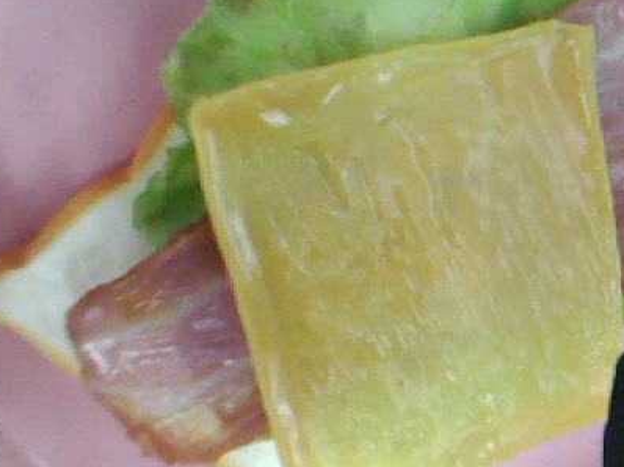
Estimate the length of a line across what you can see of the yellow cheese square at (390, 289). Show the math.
Actual size ~ 7.1 cm
Edges: (243, 322), (615, 240)
Size in pixels = sqrt((615 - 243)**2 + (322 - 240)**2) = 381 px
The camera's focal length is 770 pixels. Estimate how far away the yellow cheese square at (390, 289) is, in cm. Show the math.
Distance = focal length * actual size / size in pixels = 770 * 7.1 / 381 = 14.3 cm
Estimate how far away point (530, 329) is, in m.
0.141
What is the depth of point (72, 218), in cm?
14.7
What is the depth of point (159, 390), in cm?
14.2
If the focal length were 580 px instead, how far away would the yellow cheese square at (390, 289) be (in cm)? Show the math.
Distance = focal length * actual size / size in pixels = 580 * 7.1 / 381 = 10.8 cm
